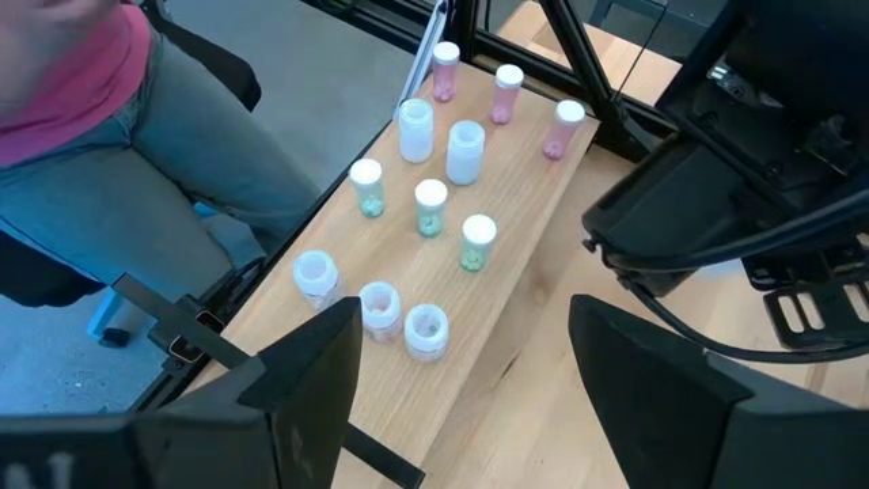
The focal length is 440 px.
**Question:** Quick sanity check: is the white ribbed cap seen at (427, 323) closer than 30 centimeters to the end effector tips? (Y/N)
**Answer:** Y

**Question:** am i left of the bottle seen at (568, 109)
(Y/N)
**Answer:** Y

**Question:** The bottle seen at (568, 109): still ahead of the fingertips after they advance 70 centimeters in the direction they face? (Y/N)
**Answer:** N

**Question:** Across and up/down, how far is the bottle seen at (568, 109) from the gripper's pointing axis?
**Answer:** 11.2 centimeters right, 3.0 centimeters up

